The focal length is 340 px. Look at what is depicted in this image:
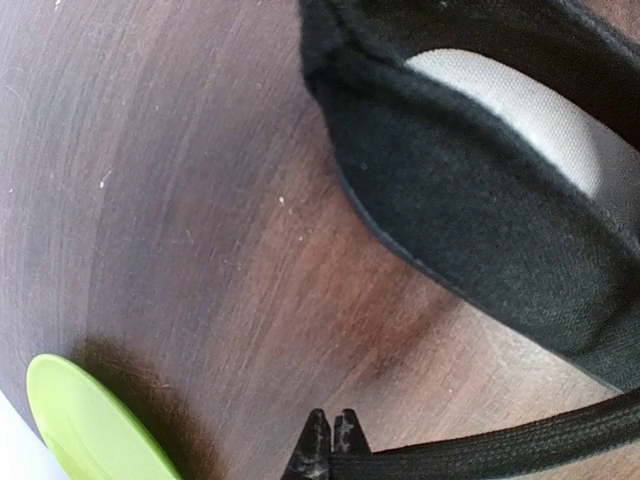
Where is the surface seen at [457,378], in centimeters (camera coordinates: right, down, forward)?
(4.4, 4.4, 10.4)

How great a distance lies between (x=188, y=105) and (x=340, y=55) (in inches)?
2.31

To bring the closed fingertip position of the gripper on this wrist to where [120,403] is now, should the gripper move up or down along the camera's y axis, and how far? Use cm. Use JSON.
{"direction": "down", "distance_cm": 2.1}

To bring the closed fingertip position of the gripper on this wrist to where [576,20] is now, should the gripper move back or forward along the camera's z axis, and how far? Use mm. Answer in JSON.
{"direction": "back", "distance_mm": 20}

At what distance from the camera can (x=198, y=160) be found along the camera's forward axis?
0.371 ft

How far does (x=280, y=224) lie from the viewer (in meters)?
0.109

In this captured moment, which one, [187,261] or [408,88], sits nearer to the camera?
[408,88]

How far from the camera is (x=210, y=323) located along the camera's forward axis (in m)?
0.123

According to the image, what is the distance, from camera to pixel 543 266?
88 mm

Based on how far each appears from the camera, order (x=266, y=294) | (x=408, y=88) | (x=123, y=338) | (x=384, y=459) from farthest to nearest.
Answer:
(x=123, y=338) → (x=266, y=294) → (x=408, y=88) → (x=384, y=459)

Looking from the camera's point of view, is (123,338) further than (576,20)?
Yes

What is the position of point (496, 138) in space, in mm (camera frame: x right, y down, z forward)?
(51, -34, 89)

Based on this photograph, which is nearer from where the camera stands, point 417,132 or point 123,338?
point 417,132

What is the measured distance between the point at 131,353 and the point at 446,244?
14.7cm

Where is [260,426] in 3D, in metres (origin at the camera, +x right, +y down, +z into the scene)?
(-0.029, 0.074, 0.126)

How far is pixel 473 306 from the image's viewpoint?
3.90 inches

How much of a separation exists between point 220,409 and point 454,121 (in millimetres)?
143

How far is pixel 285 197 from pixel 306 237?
15 mm

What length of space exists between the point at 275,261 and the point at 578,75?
12.0 cm

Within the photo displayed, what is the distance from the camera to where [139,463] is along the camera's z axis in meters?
0.150

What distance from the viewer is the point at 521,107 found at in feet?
0.286

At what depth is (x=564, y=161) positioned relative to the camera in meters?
0.085

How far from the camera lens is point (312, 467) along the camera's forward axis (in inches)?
2.50

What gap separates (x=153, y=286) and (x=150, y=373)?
0.046 m

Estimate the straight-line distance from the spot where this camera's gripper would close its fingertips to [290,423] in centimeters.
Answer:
3.7

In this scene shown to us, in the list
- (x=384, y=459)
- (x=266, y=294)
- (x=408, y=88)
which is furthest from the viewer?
(x=266, y=294)

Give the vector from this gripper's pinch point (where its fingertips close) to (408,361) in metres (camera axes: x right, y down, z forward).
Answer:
(0.026, -0.016, 0.014)
